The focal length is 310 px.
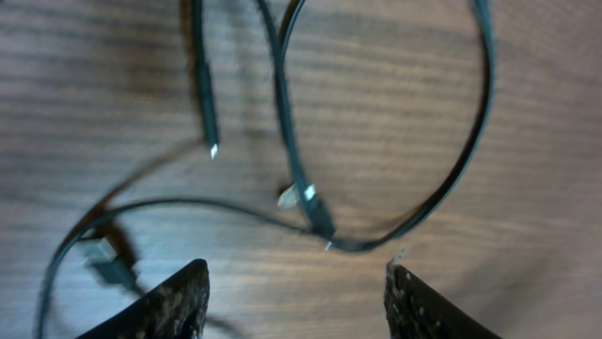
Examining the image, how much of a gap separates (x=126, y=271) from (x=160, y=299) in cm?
9.3

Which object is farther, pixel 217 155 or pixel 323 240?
pixel 323 240

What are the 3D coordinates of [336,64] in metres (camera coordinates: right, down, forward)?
(0.017, -0.052, 0.151)

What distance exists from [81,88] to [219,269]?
0.11 m

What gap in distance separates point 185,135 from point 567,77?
0.26m

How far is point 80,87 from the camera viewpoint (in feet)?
0.38

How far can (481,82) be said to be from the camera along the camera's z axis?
190 mm

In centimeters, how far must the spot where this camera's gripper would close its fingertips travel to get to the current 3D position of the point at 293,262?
9.3

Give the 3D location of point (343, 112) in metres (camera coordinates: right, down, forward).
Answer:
(0.022, -0.030, 0.162)

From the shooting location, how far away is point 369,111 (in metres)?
0.17

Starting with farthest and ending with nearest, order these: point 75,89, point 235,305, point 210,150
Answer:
point 235,305
point 210,150
point 75,89

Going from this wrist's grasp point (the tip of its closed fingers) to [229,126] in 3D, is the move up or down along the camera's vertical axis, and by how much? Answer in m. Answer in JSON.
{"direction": "up", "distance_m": 0.054}

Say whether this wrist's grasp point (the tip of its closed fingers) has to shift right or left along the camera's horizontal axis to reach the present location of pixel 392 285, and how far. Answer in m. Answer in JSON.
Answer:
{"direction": "right", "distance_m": 0.028}

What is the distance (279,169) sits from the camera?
16.0 cm

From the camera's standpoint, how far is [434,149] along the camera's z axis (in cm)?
19.5

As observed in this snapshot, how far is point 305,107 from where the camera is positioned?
0.15 meters

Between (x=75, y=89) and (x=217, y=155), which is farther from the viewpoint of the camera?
(x=217, y=155)

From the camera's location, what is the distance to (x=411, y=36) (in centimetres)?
16.1

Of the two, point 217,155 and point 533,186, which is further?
point 533,186

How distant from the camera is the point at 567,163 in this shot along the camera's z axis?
0.849 feet

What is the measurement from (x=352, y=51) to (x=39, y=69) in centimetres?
12.9

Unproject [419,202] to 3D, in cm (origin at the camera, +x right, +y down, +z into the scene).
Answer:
(8.0, 2.2, 20.8)

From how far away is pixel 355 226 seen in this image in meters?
0.19

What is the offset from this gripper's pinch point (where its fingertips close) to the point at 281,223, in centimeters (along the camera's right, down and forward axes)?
(-1.0, -0.4, 7.7)

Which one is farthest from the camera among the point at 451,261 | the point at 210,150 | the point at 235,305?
the point at 451,261

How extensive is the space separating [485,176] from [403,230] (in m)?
0.08

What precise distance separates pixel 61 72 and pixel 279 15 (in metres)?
0.09
